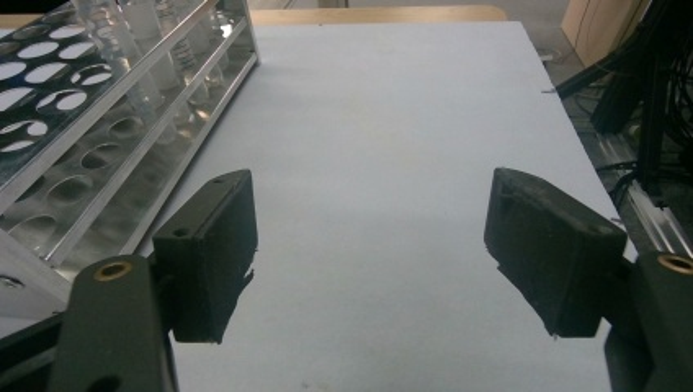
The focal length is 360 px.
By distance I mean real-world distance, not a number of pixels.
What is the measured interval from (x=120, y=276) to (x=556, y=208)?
0.286ft

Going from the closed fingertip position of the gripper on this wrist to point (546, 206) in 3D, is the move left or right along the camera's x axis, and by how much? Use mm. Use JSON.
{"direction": "right", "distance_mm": 35}

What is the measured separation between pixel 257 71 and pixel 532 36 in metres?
1.937

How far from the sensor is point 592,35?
132.4 cm

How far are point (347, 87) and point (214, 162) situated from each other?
0.395 ft

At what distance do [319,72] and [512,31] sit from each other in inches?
7.39

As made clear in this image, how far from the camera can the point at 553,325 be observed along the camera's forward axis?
0.244 feet

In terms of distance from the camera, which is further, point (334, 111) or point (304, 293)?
point (334, 111)

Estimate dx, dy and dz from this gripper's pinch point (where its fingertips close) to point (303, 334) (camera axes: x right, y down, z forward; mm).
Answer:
(-27, 52, 37)

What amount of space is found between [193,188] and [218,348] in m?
0.102

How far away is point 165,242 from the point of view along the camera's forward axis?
0.067 meters

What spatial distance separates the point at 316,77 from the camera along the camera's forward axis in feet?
0.975

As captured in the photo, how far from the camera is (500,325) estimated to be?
0.147 meters

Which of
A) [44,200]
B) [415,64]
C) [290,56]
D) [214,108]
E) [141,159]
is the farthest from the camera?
[290,56]

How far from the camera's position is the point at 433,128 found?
0.240 metres

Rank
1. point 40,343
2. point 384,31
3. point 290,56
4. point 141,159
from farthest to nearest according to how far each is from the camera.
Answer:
point 384,31
point 290,56
point 141,159
point 40,343

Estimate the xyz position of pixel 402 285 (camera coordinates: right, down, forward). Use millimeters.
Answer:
(26, 41, 162)

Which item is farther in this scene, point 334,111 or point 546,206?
point 334,111

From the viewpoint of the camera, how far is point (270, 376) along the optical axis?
0.139 metres

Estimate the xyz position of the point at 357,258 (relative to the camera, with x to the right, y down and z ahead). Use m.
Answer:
(0.005, 0.031, 0.174)

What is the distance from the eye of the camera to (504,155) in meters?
0.217

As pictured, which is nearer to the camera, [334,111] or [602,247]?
[602,247]

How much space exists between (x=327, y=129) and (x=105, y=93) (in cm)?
13.1

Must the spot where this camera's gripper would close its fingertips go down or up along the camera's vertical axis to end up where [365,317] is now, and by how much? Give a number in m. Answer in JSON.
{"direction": "down", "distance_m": 0.046}

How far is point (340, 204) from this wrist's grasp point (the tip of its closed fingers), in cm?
8.7

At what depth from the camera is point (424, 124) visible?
24.3cm

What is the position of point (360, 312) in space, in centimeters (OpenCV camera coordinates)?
(0.6, 5.1, 15.5)
